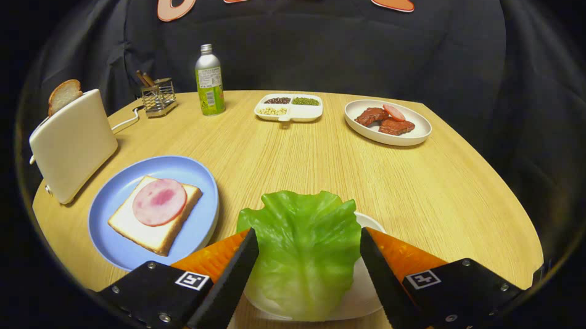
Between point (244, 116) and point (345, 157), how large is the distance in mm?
276

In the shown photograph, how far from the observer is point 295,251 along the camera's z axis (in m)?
0.145

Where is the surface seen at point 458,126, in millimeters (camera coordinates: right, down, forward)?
(684, -170, 619)

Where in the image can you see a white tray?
(370, 297)

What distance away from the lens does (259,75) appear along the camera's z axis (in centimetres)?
68.3

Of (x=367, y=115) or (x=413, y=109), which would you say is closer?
(x=367, y=115)

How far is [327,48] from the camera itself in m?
0.570

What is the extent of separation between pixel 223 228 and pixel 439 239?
25.8 cm

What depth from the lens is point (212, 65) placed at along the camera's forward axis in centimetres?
39.5

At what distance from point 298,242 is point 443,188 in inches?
10.03

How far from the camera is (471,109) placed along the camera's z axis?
54.9 cm

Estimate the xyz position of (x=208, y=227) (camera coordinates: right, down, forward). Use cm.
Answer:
(-8.3, 7.1, 17.7)

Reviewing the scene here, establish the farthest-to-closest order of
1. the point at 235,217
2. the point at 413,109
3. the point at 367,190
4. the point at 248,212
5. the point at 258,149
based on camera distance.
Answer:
1. the point at 413,109
2. the point at 258,149
3. the point at 367,190
4. the point at 235,217
5. the point at 248,212

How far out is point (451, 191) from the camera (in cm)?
24.5

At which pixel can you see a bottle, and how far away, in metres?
(209, 81), 0.414 metres

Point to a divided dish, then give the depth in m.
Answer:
[288, 106], 0.471 m

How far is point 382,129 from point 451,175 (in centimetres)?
17.4

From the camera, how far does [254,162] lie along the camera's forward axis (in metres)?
0.321

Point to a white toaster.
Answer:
(72, 146)

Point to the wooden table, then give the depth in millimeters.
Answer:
[293, 162], 320 millimeters

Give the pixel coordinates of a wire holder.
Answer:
(158, 97)

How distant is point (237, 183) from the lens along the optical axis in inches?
11.01

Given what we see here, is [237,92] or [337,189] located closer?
[337,189]
